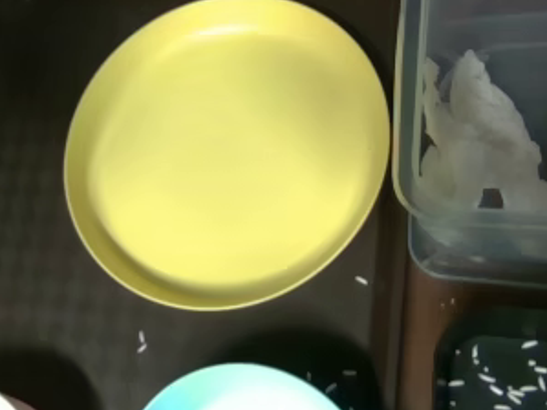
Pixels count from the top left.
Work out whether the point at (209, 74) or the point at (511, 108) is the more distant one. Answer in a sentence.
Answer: It's the point at (209, 74).
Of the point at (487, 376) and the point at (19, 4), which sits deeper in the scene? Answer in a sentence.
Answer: It would be the point at (19, 4).
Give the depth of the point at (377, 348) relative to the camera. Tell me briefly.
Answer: About 304 millimeters from the camera.
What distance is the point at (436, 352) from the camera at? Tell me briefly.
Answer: 299 millimeters, roughly.
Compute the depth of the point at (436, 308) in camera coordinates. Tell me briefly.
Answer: Roughly 305 millimeters from the viewpoint.
